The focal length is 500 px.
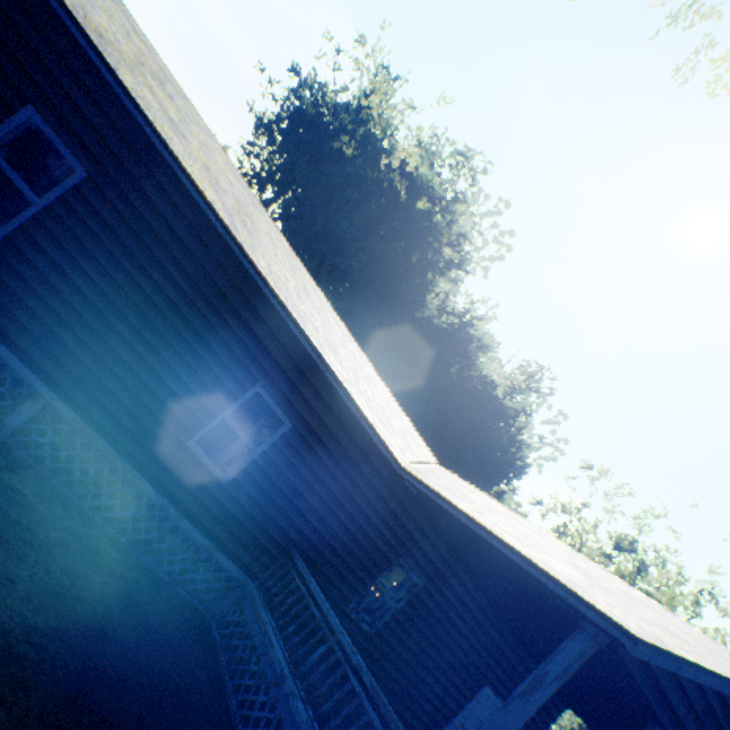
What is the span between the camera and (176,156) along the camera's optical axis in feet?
20.2

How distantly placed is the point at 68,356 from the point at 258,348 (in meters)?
2.92

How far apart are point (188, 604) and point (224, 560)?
41.3 inches

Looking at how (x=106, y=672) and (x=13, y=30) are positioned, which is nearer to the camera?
(x=106, y=672)

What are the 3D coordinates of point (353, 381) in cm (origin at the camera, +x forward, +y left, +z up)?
(907, 25, -32)

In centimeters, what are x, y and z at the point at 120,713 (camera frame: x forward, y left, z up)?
(491, 260, -371)

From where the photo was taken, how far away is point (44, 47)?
6.43 m

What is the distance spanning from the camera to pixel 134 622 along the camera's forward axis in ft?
21.5

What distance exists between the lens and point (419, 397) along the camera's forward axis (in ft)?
137

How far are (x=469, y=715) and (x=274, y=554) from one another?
7520 mm

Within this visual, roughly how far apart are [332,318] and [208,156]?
16.5 feet

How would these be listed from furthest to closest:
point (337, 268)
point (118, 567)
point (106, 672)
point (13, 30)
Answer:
point (337, 268), point (118, 567), point (13, 30), point (106, 672)

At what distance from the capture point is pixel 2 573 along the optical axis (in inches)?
193

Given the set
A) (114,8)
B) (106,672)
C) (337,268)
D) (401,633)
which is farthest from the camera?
(337,268)

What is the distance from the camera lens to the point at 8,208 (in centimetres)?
1441

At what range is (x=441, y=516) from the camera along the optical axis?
29.6 ft

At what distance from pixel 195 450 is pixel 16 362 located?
2.98 metres

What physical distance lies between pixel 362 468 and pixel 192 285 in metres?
4.66

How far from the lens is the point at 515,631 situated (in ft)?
39.0

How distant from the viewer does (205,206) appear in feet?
21.4

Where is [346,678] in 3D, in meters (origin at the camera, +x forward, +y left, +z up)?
(10.45, 0.41, -6.75)

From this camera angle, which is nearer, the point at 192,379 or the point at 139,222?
the point at 139,222

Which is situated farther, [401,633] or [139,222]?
[401,633]
